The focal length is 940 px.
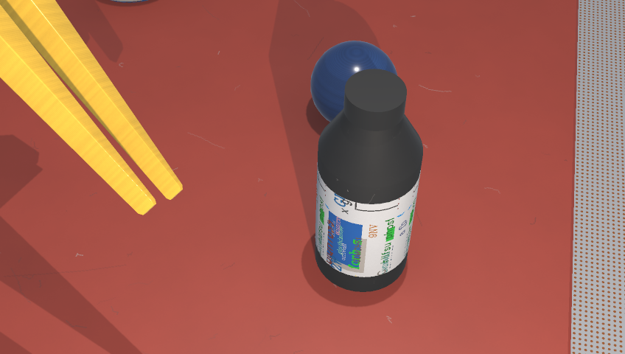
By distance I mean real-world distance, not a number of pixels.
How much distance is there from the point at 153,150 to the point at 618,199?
1424mm

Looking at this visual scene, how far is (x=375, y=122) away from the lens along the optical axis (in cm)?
44.6

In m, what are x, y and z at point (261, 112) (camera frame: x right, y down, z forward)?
(-0.034, -0.043, 0.626)

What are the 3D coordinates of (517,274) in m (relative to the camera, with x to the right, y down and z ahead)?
(0.119, 0.057, 0.543)

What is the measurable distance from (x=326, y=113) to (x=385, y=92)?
14.7 centimetres

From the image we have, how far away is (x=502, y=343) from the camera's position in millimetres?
513

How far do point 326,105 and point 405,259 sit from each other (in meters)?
0.114

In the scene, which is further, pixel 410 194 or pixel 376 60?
pixel 376 60

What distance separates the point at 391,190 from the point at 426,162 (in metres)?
0.136

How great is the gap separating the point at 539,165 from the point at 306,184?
0.149 m

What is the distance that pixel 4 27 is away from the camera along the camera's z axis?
0.387 m

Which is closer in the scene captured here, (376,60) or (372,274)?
(372,274)

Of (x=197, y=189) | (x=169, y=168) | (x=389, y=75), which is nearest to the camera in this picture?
(x=169, y=168)

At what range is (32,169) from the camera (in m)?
0.590

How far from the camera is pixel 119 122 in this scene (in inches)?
16.48

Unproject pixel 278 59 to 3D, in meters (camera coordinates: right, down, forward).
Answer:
(-0.024, -0.083, 0.661)

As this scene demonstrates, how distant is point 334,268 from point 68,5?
0.314 metres

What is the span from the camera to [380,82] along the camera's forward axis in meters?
0.454

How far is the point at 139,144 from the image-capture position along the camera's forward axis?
0.418 m

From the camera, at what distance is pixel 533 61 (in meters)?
0.663

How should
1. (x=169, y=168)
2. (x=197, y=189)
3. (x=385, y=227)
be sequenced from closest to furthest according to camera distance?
(x=169, y=168), (x=385, y=227), (x=197, y=189)

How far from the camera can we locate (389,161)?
46.0 centimetres
